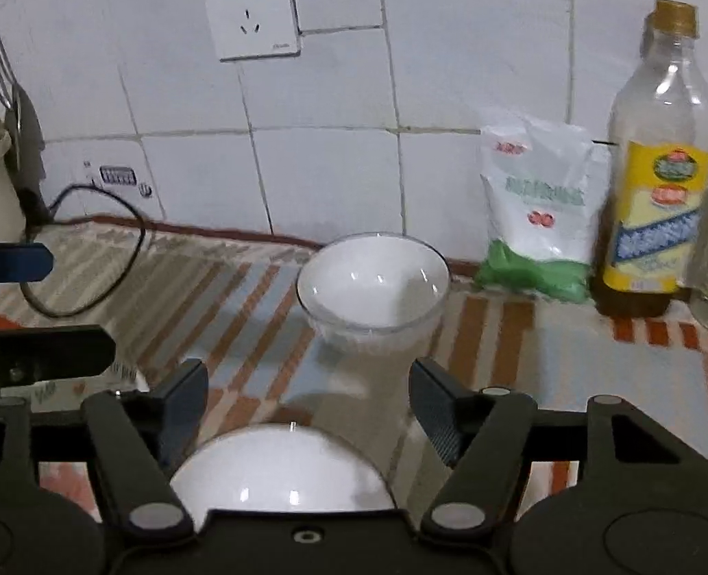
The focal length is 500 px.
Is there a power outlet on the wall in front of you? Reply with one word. Yes
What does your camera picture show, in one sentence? It shows a black gripper in front of white dishes, a bag and a bottle on a striped cloth beside a tiled wall.
how far apart the white-green bag seen at (535, 210) and the point seen at (283, 468)
Measure in mm. Around 293 mm, point to point.
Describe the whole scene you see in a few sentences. My black gripper is held over a surface covered with a striped cloth, with a white bowl standing beyond the jaws and another rounded white dish partly hidden behind the gripper. A white and green bag and a bottle with a yellow label stand at the back right, and a black cable lies on the left. Behind everything is a white tiled wall with a power outlet.
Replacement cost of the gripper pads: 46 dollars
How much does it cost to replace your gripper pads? 46 dollars
